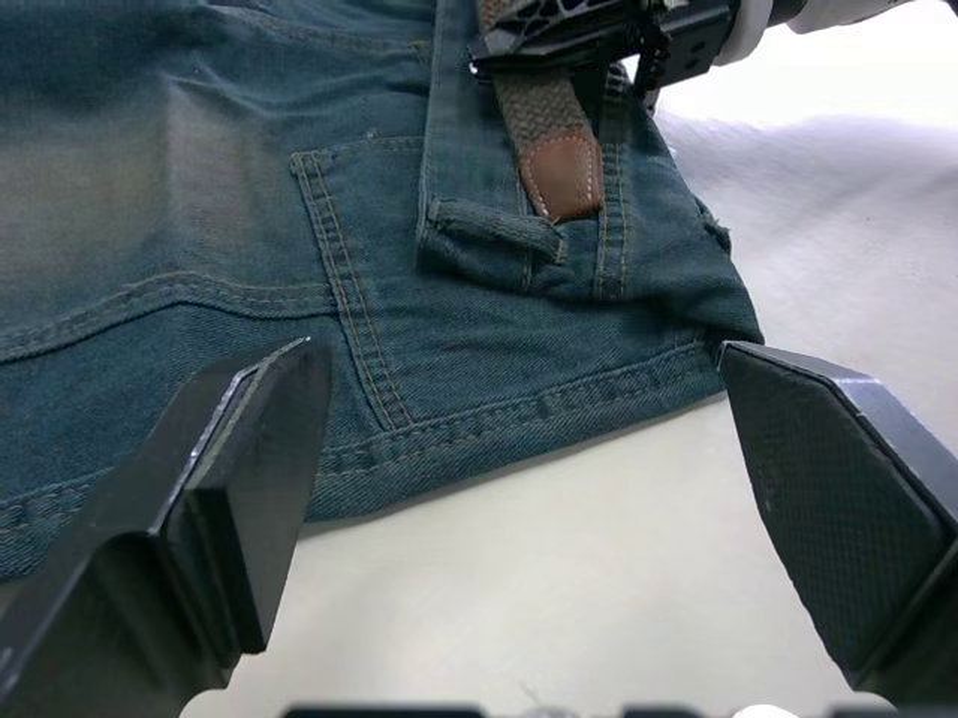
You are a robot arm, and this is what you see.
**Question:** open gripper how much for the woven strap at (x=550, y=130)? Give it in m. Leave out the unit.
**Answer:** 0.031

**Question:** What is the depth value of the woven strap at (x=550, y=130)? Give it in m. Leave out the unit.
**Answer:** 0.240

